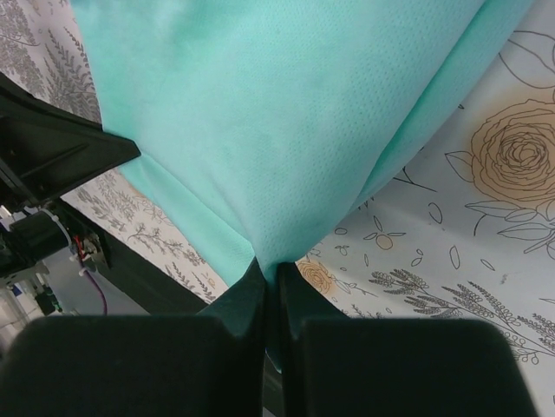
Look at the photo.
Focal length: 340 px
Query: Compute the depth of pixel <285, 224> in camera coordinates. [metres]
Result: 0.131 m
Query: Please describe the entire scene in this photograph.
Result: A piece of mint-green fabric is pinched between the dark jaws of a gripper at the bottom of the view, above a white surface printed with flowers and leaves. Another black, pointed gripper-like part reaches in from the left and touches the fabric. Some wiring and blurred clutter are visible at the lower left, beyond the edge of the surface.
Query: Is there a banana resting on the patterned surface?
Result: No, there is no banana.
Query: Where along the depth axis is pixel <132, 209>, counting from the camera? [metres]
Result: 0.348 m
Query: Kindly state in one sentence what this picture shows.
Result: The picture shows a dark gripper holding a mint-green piece of fabric over a white, floral-patterned surface, with another black pointed part touching the fabric from the left.
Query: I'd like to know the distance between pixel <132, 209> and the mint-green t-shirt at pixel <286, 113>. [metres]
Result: 0.258 m
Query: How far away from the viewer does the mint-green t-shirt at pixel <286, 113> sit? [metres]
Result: 0.145 m
